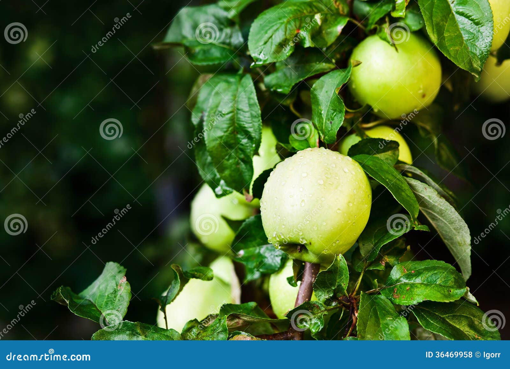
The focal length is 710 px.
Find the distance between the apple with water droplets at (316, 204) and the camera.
43.0 cm.
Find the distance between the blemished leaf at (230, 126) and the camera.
51.0 cm.
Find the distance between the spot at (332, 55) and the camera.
49.9 cm.
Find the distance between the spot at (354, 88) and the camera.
50.4 cm.
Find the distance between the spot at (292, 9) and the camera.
48.7 cm.
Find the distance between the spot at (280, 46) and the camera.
48.3 cm.
